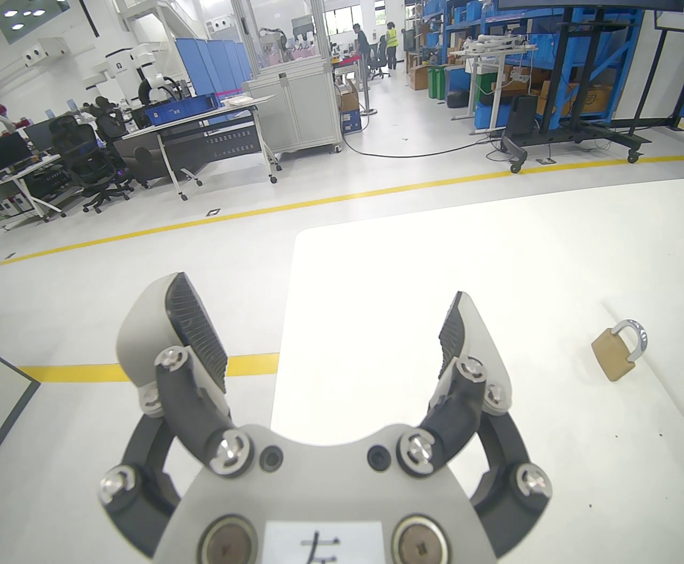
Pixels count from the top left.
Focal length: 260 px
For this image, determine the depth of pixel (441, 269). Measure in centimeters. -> 38.7 centimeters
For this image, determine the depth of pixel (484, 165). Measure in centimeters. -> 211.4 centimeters
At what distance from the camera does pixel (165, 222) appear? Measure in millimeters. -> 2419 millimeters
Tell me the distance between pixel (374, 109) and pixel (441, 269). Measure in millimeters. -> 4872 millimeters
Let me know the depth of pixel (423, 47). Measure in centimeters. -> 506.3 centimeters
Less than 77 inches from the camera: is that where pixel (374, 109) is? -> no
